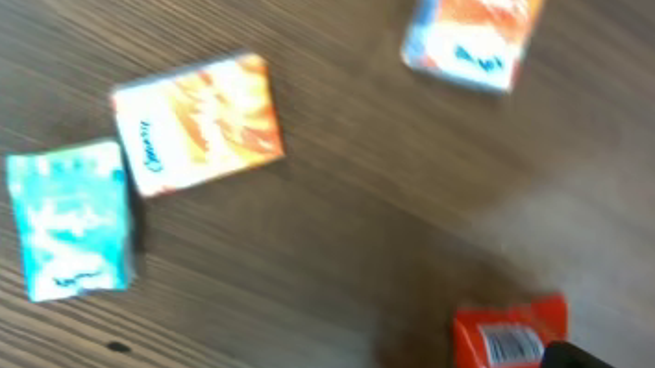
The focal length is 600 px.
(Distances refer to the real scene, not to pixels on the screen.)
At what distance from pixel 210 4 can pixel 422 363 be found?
246 millimetres

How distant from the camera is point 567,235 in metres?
0.396

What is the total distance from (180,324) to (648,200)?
11.86 inches

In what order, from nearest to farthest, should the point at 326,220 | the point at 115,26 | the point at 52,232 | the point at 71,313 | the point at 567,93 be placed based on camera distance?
the point at 52,232
the point at 115,26
the point at 71,313
the point at 326,220
the point at 567,93

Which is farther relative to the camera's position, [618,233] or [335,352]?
[618,233]

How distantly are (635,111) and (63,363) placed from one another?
365mm

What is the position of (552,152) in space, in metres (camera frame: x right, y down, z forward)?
(0.131, -0.019, 0.380)

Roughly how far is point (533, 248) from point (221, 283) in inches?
7.62

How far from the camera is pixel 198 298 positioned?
324 millimetres

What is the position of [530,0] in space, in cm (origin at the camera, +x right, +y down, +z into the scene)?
(10.0, -9.2, 31.5)

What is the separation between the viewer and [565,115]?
1.238ft

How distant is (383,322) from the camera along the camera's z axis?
366 mm

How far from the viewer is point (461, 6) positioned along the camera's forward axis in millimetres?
308

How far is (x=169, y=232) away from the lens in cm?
31.1

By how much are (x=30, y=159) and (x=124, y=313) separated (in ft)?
0.348

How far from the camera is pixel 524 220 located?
15.10 inches

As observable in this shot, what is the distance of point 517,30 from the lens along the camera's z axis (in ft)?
1.038

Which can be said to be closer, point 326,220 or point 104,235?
point 104,235

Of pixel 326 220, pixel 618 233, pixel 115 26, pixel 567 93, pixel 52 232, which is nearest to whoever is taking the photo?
pixel 52 232

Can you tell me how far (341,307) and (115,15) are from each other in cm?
20.3

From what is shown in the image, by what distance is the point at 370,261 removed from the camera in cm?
35.4

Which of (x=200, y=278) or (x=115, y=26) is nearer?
(x=115, y=26)

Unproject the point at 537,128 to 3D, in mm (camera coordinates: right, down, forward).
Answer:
(121, -33, 373)
